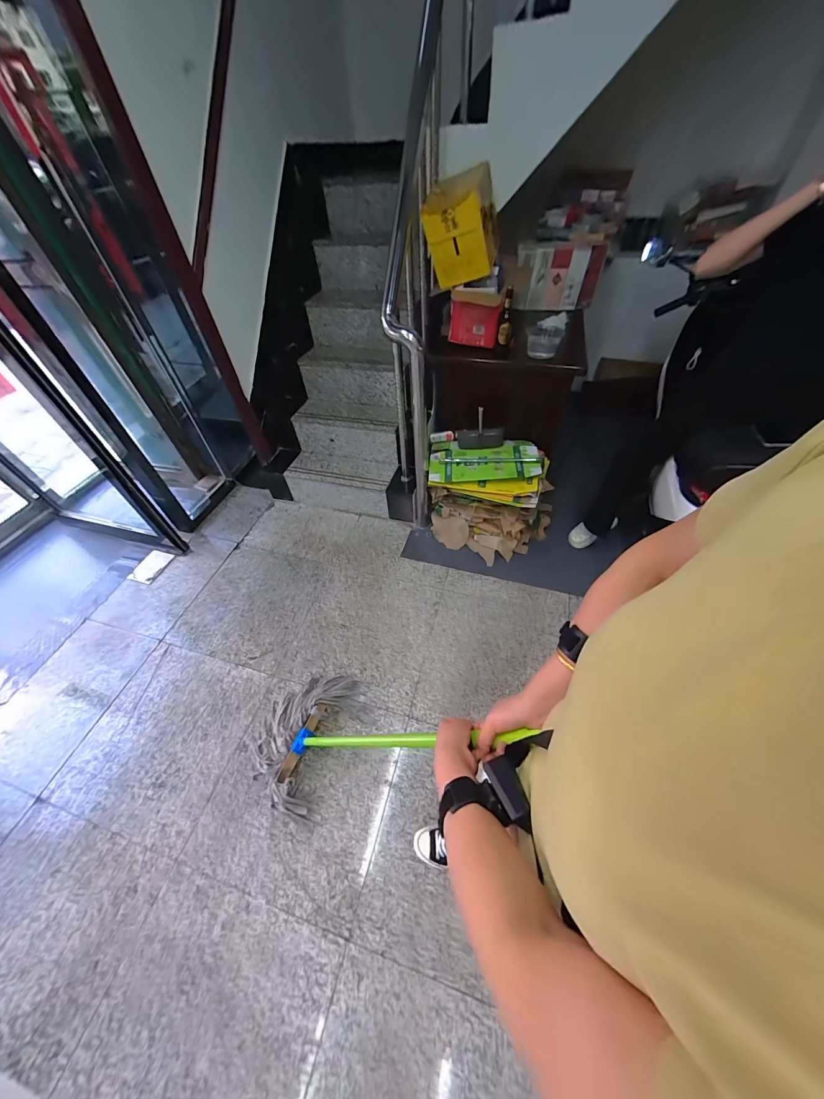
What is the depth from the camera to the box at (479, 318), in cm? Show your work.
Opposite edges: (478, 289), (471, 347)
Real span across the line of sight ≈ 26.6 cm
Span in the image = √((478 - 471)² + (347 - 289)²) = 58 px
Focal length ≈ 350 px
Depth = focal length · real span / span in the image = 350 · 26.6 / 58 = 160.5 cm
